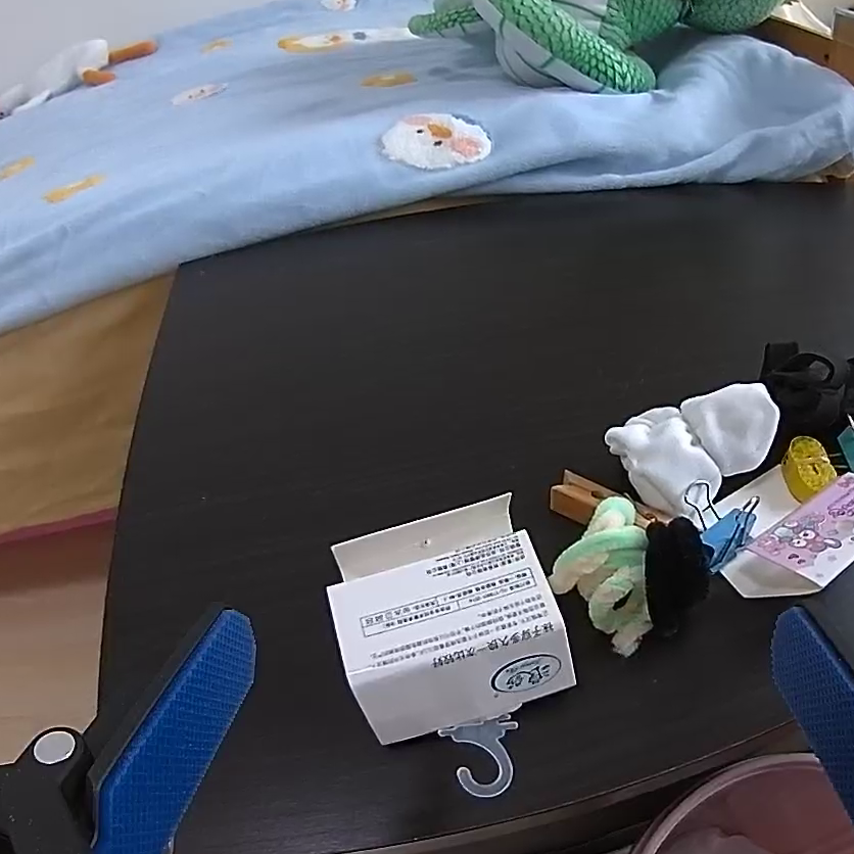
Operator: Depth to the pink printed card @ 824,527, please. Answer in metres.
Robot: 0.202
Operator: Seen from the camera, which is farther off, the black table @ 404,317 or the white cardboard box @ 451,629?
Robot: black table
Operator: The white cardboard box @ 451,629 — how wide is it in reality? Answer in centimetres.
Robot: 6.5
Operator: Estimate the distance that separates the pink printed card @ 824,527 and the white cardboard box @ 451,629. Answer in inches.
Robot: 5.2
